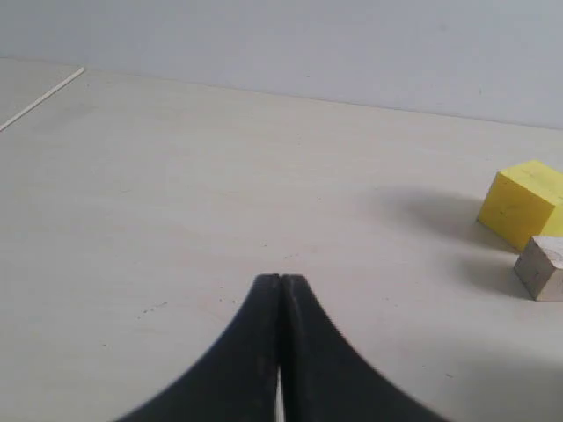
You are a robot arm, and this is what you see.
1. Range to the yellow cube @ (x=522, y=206)?
399mm.
2. Looking at this frame, should the TCP go left to align with the smallest cube @ (x=538, y=267)?
No.
3. does the gripper need to shift right to line up with the yellow cube @ (x=522, y=206)
Yes.
